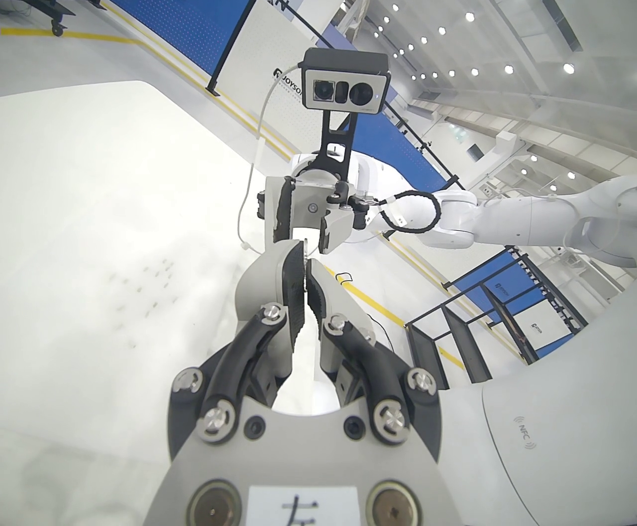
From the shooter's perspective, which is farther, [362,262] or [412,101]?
[412,101]

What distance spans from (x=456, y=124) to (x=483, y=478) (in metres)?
6.96

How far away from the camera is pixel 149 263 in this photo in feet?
0.97

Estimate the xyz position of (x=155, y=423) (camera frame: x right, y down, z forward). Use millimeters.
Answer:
(-143, 148, 211)

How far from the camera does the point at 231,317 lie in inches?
13.17

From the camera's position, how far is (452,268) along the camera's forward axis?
155.49 inches

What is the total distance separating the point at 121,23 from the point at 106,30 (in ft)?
1.49

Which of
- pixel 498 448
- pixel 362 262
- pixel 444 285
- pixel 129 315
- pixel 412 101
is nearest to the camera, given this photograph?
pixel 129 315

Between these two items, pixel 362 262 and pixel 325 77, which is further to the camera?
pixel 362 262

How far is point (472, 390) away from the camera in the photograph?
382 millimetres

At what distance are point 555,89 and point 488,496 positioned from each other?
626.5cm

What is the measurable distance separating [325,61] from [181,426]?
227 millimetres

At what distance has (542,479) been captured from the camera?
244 mm

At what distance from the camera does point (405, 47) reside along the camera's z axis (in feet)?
17.68

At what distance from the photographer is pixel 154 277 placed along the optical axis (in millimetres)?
290

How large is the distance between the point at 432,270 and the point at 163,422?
14.498 feet

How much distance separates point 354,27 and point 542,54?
3.87 meters

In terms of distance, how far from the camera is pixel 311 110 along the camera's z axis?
276.2 cm

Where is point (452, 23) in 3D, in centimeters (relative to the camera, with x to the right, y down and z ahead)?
(282.1, -473.3, 423.2)

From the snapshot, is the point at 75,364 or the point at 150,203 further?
the point at 150,203

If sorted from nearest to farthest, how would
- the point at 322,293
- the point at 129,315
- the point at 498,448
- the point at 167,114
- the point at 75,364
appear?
1. the point at 322,293
2. the point at 75,364
3. the point at 129,315
4. the point at 498,448
5. the point at 167,114

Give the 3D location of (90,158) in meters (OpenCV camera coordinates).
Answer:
(-0.317, -0.152, 0.323)

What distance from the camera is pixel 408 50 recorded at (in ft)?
17.76
